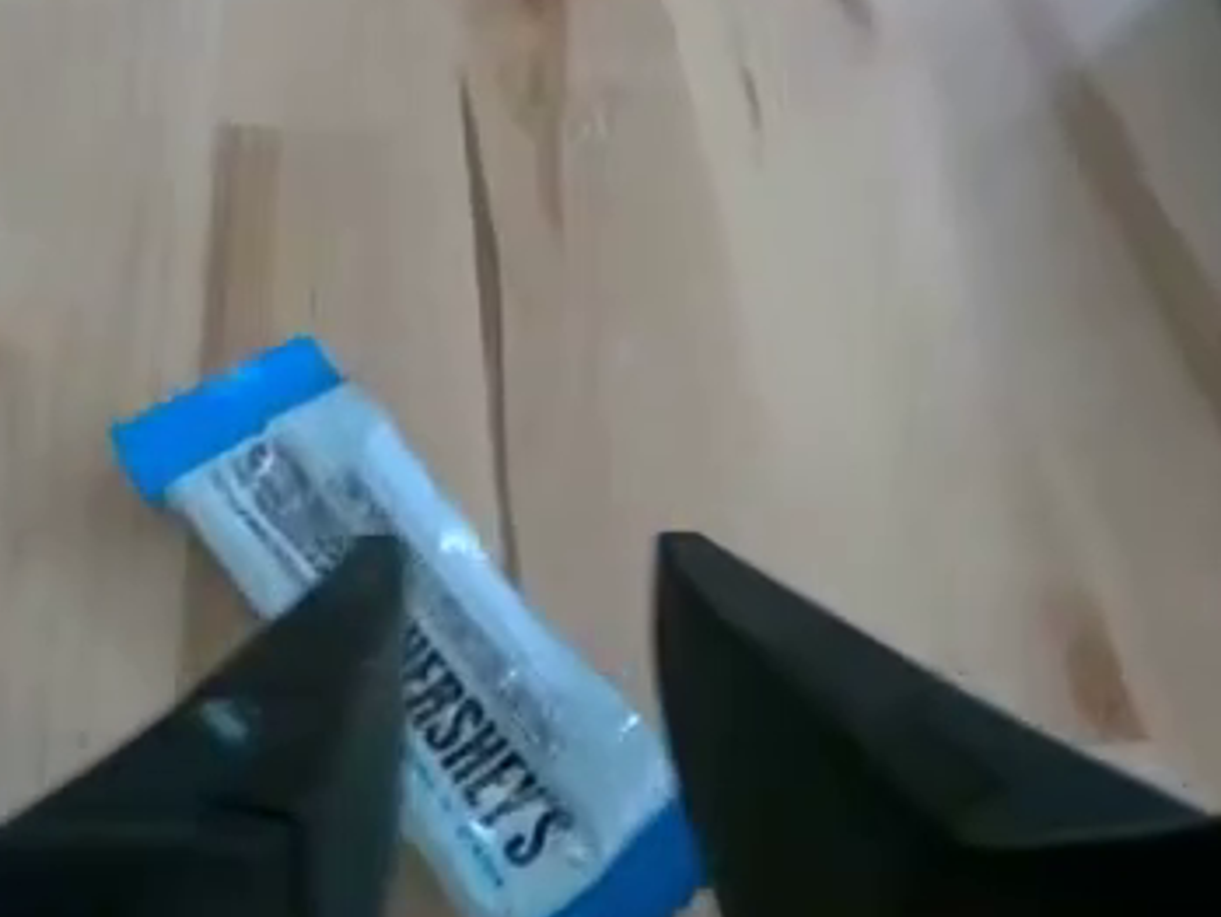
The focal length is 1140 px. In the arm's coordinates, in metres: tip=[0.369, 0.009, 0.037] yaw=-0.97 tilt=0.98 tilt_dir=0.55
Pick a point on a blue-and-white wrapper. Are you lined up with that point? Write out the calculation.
Blue-and-white wrapper: at (484, 677)
Where the gripper would land if lowered vertically: (537, 661)
Offset right in the picture ≈ -0.005 m
Offset up in the picture ≈ -0.002 m
Picture right, in the arm's axes = (cos(yaw), sin(yaw)) = (cos(-0.97), sin(-0.97)) = (0.565, -0.825)
Picture up, in the arm's axes = (-sin(yaw), cos(yaw)) = (0.825, 0.565)
Move = offset right × picture right + offset up × picture up = -0.005 × (0.565, -0.825) + (-0.002) × (0.825, 0.565) = (-0.004, 0.003) m
Target = tip + move = (0.369, 0.009) + (-0.004, 0.003) = (0.365, 0.012) m
Length of the move = √((-0.004)² + 0.003²) = 0.005 m
Lined up (within 0.02 m)? 0.005 < 0.02, so yes
